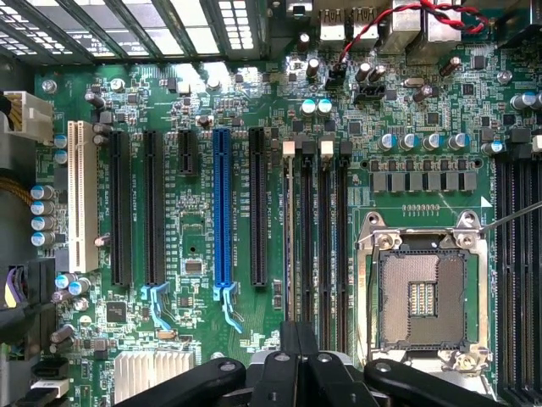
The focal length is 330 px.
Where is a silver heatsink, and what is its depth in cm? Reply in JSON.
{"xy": [151, 373], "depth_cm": 19.3}
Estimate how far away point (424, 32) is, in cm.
16.9
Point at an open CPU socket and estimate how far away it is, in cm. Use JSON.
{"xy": [421, 292], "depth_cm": 19.5}
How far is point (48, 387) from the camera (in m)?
0.195
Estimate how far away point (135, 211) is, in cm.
20.1
